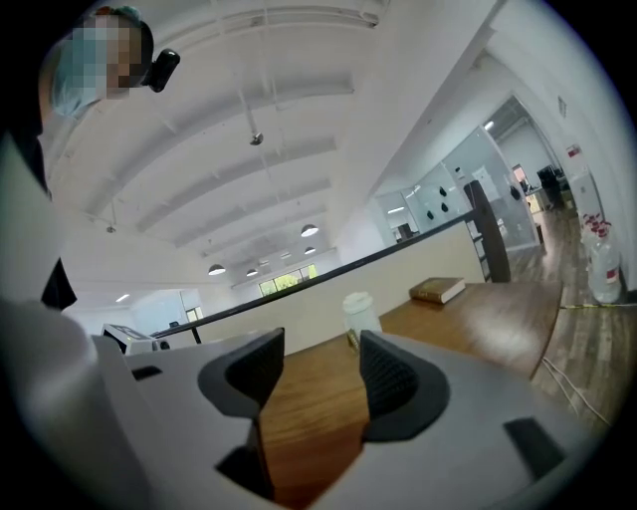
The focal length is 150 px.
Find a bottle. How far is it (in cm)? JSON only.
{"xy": [359, 317], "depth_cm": 36.1}
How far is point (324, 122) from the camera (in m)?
2.383
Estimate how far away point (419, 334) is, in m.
0.388
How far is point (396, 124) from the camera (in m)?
1.457
